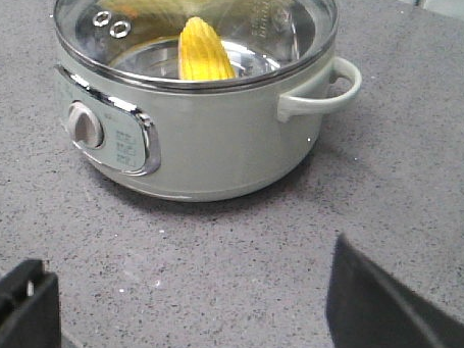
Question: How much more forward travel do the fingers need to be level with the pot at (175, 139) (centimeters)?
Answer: About 25.1 cm

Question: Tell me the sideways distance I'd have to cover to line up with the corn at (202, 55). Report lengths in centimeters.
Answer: Right: 1.4 cm

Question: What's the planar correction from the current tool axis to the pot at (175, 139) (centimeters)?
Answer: Left: 0.8 cm and down: 4.9 cm

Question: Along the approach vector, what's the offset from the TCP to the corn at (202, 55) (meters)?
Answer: About 0.354 m

